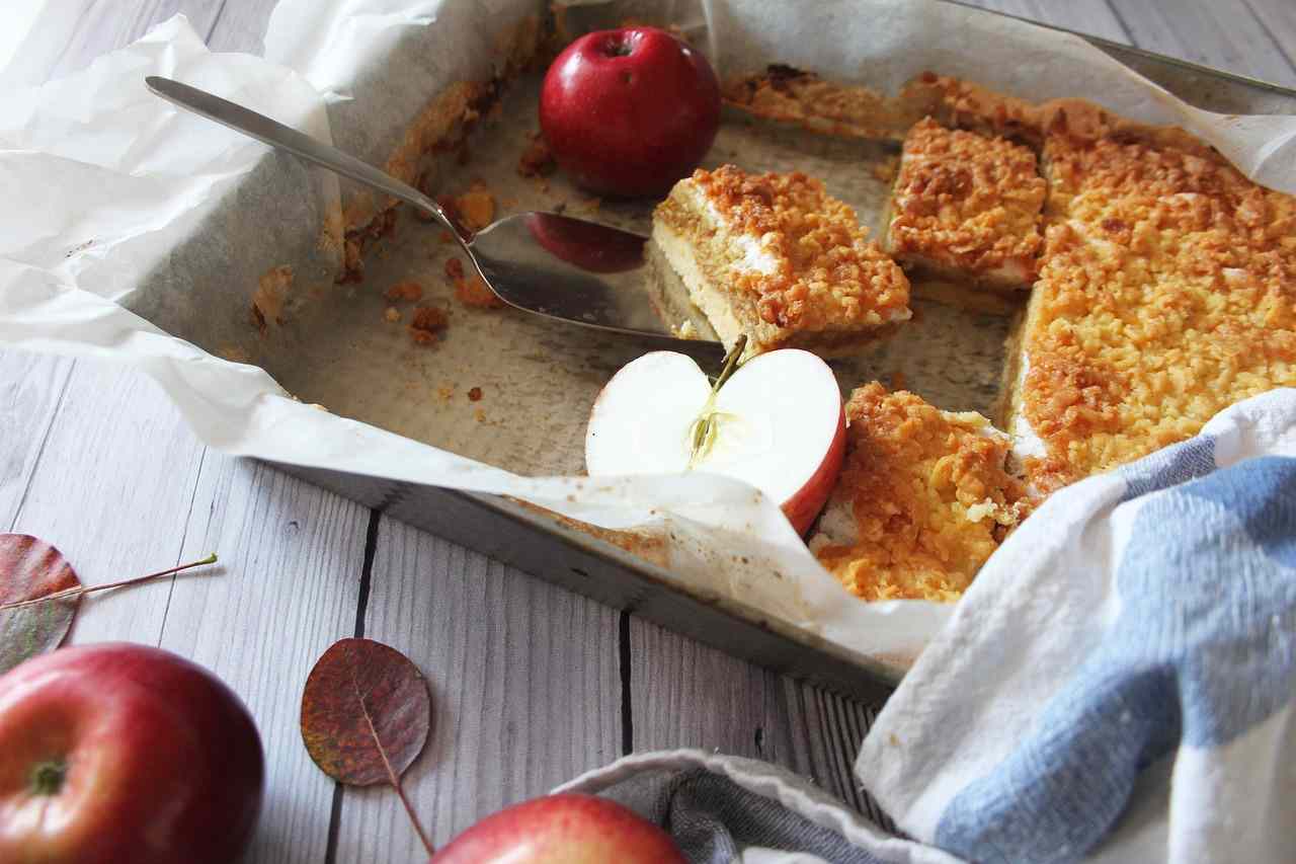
Find the distance between the red apple in foreground at (748, 424) and the apple crumble cake at (778, 261). (in cm) 6.2 centimeters
how far away is the red apple in foreground at (748, 424) from the camera in this shot
(in cm) 42.4 centimeters
What's the difference between how far the surface at (31, 624) is and how far the surface at (1257, 518) is from the camera? (in cm) 5.6 centimeters
How far is the apple crumble cake at (778, 261) from where the picture was taken? (in cm) 46.2 centimeters
What distance separates the silver serving spatula from the camera? (in cm) 49.1 centimeters
